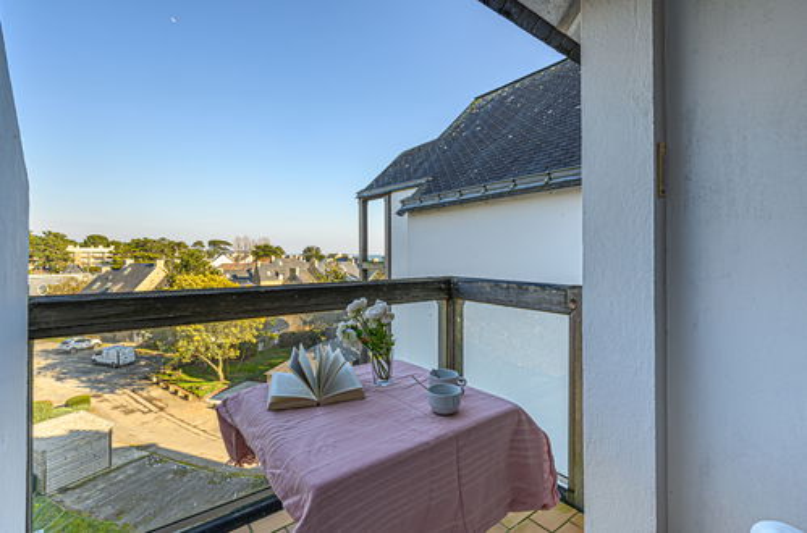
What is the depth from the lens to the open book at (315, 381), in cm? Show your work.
Edge pixels: (267, 398), (363, 386)
Actual size across the view ≈ 40.0 cm
Size in pixels = √((363 - 267)² + (398 - 386)²) = 97 px
Focal length ≈ 340 px
Distance = focal length · actual size / size in pixels = 340 · 40.0 / 97 = 140.2 cm
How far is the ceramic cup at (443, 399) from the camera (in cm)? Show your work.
Edge pixels: (427, 393), (463, 393)
Actual size across the view ≈ 12.9 cm
Size in pixels = 463 - 427 = 36 px
Distance = focal length · actual size / size in pixels = 340 · 12.9 / 36 = 121.8 cm
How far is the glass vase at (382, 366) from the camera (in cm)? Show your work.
Edge pixels: (380, 353), (383, 386)
Actual size across the view ≈ 14.9 cm
Size in pixels = √((383 - 380)² + (386 - 353)²) = 33 px
Distance = focal length · actual size / size in pixels = 340 · 14.9 / 33 = 153.5 cm
